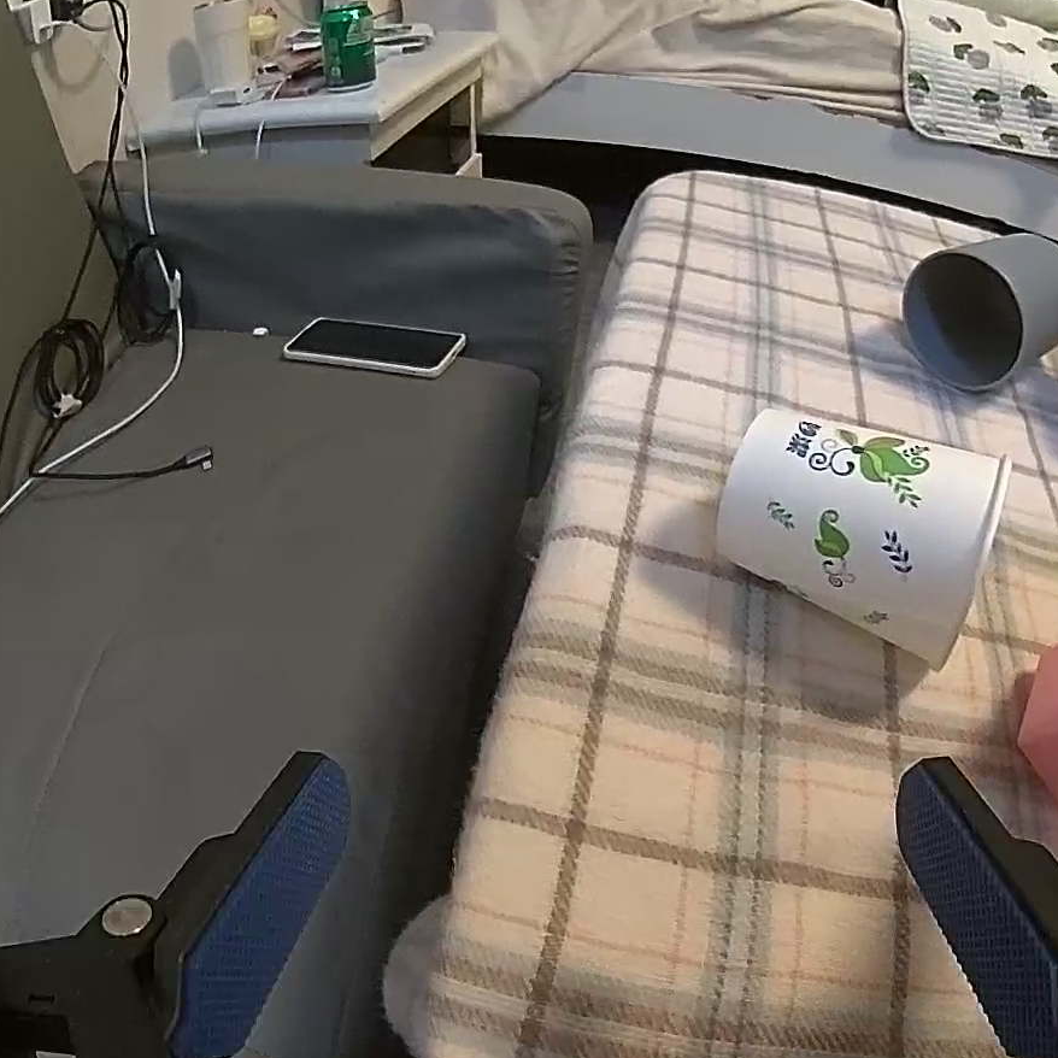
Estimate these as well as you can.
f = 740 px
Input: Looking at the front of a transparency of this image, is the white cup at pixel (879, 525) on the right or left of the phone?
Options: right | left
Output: right
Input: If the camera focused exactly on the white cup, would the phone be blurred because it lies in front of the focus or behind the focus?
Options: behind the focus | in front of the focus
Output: behind the focus
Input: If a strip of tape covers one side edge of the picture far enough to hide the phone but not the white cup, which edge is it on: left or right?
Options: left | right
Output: left
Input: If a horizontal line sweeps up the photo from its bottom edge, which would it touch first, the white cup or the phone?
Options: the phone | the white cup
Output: the white cup
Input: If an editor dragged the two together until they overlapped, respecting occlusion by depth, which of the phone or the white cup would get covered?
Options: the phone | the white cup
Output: the phone
